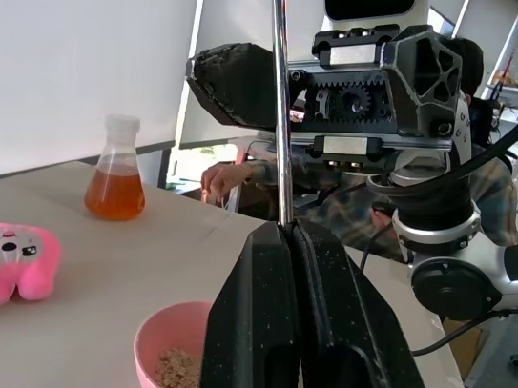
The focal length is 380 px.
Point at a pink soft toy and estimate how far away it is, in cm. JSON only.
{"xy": [17, 259], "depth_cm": 39.3}
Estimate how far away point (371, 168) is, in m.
0.152
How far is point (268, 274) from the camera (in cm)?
6.9
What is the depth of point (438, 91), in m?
0.137
